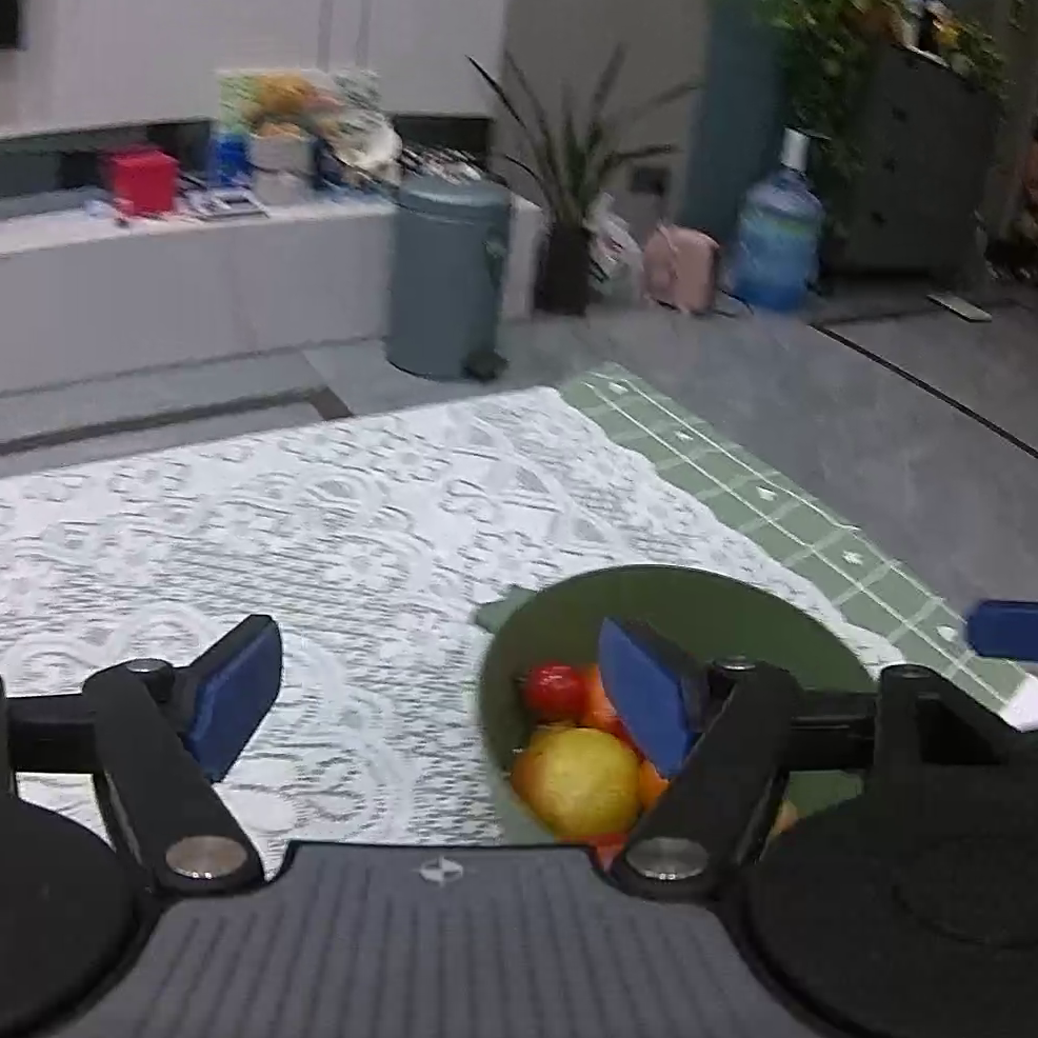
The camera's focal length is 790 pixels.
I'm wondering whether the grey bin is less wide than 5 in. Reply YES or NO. NO
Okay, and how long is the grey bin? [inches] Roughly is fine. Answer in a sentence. At full length, the grey bin measures close to 17 in.
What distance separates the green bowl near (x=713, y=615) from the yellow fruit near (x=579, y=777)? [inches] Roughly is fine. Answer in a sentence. Between the green bowl near (x=713, y=615) and the yellow fruit near (x=579, y=777), the distance is 5 in.
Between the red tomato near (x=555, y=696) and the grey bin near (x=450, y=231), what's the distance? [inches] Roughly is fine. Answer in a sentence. The real-world distance between the red tomato near (x=555, y=696) and the grey bin near (x=450, y=231) is approximately 51 in.
